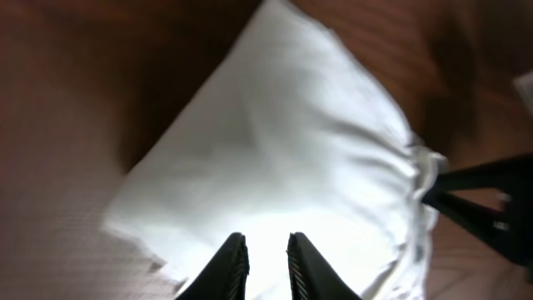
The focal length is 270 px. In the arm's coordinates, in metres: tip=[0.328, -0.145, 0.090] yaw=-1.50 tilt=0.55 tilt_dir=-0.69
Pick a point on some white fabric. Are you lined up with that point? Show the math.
White fabric: pixel (286, 157)
Spot straight below the gripper: (213, 192)
Offset right in the image ≈ 0.051 m
Offset up in the image ≈ 0.022 m
Image right, in the arm's axes = (cos(yaw), sin(yaw)) = (cos(-1.50), sin(-1.50)) = (0.071, -0.997)
Image up, in the arm's axes = (-sin(yaw), cos(yaw)) = (0.997, 0.071)
Move = offset right × image right + offset up × image up = 0.051 × (0.071, -0.997) + 0.022 × (0.997, 0.071) = (0.026, -0.049) m
Target = tip + move = (0.328, -0.145) + (0.026, -0.049) = (0.354, -0.194) m
Distance to move = √(0.026² + (-0.049)²) = 0.055 m
Lined up (within 0.02 m)? 0.055 ≥ 0.02, so no
